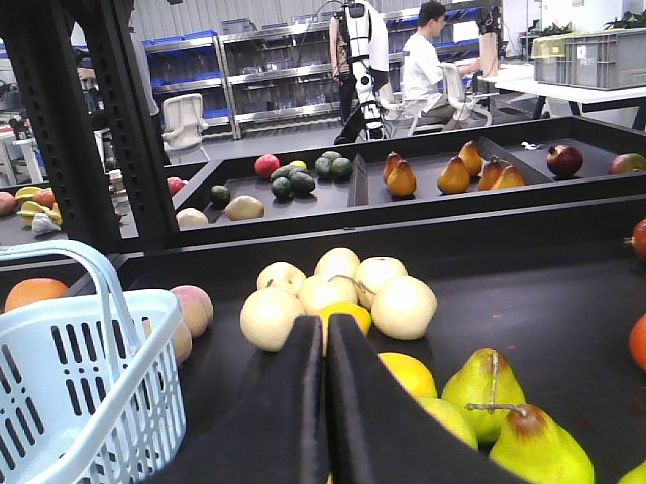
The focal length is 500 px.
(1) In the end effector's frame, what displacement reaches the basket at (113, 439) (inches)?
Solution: 5.9 inches to the left, 8.1 inches down, 7.3 inches forward
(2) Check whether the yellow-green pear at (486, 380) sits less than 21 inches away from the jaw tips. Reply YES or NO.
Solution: YES
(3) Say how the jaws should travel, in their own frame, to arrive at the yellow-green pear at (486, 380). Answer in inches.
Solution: 5.9 inches to the right, 8.6 inches down, 10.4 inches forward
